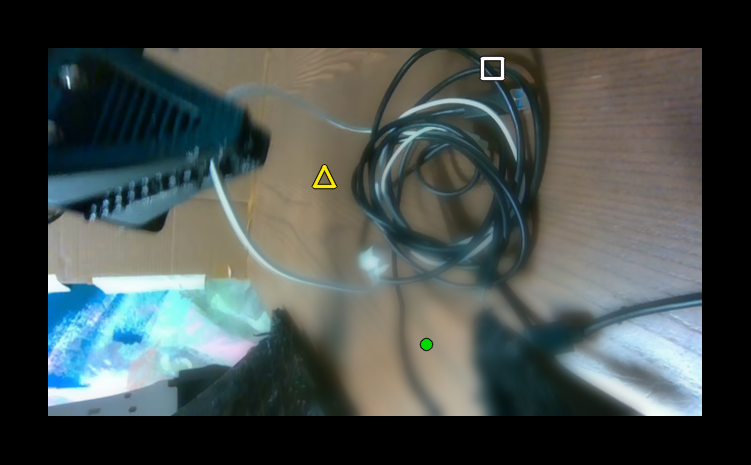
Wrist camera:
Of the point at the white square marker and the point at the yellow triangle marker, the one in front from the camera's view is the point at the white square marker.
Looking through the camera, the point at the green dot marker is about 26.2 centimetres away.
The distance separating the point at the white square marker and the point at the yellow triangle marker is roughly 29.7 centimetres.
